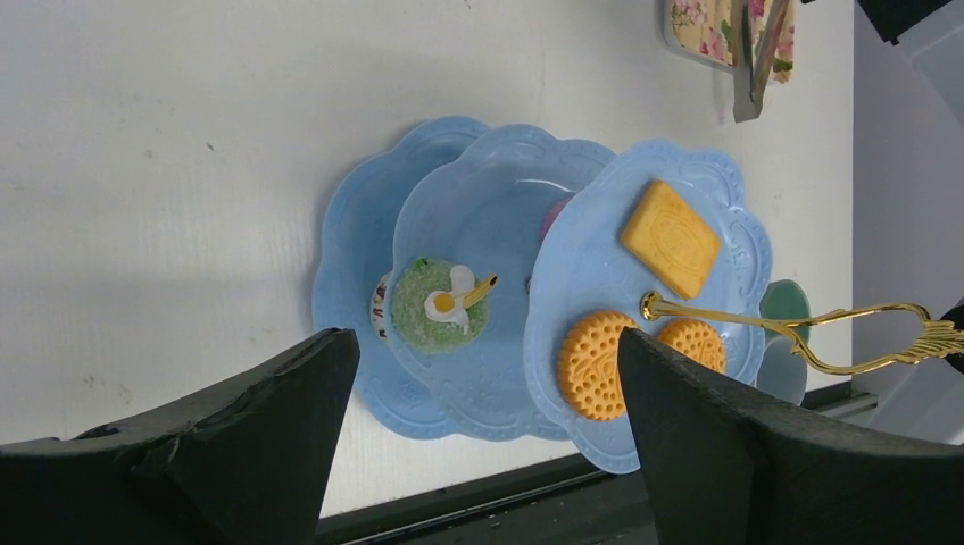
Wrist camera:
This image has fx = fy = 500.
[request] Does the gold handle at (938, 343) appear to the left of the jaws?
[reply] Nope
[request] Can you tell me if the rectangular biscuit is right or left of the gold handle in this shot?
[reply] left
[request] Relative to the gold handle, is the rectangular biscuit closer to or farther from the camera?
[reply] farther
